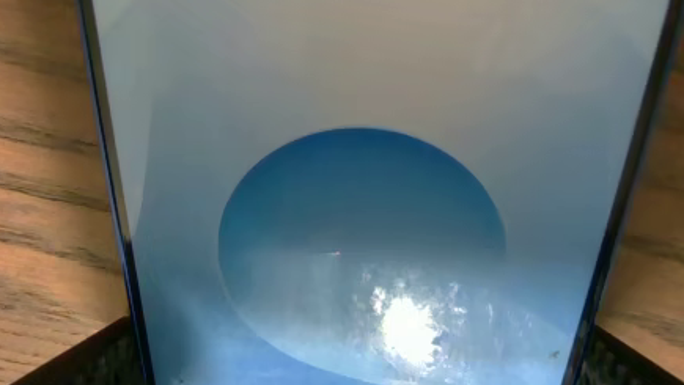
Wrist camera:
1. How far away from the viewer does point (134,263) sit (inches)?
Approximately 3in
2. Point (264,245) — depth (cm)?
Approximately 8cm
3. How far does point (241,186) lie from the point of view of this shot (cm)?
Approximately 7cm
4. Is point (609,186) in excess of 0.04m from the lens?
Yes
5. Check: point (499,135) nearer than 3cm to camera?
No
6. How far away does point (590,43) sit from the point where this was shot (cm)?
Approximately 6cm
